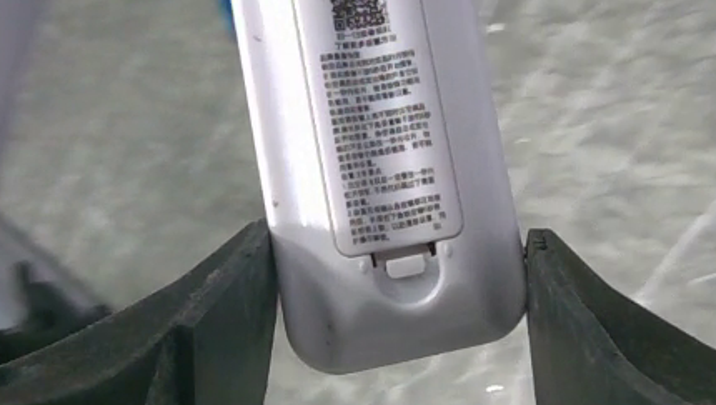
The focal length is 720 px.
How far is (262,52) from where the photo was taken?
0.140 metres

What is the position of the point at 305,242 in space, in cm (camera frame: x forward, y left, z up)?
(13.8, 0.9, -0.7)

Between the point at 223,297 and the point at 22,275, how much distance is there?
0.596 metres

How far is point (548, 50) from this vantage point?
33.4 cm

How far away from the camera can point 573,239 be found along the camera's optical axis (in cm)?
31.8

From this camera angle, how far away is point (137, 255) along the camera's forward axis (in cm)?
54.8

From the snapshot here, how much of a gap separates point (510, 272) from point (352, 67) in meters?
0.049

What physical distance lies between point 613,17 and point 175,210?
33.2cm

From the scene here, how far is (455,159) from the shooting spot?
0.134m

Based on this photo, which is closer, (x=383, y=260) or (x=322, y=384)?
(x=383, y=260)

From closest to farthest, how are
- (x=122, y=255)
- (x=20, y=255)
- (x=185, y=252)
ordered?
(x=185, y=252), (x=122, y=255), (x=20, y=255)

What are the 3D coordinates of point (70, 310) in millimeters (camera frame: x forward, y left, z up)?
(583, 217, -81)

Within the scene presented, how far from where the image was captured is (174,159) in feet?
1.743

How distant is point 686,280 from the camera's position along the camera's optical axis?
0.283m

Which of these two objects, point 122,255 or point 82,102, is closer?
point 122,255

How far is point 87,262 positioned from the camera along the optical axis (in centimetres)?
59.5

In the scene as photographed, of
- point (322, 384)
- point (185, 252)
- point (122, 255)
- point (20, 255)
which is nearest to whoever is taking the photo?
point (322, 384)

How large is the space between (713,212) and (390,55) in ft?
0.655

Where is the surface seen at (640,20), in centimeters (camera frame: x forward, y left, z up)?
(30.5, -12.5, 8.0)

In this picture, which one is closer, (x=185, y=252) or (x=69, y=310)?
(x=185, y=252)

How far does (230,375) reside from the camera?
4.43 inches

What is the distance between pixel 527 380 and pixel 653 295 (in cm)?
7.1
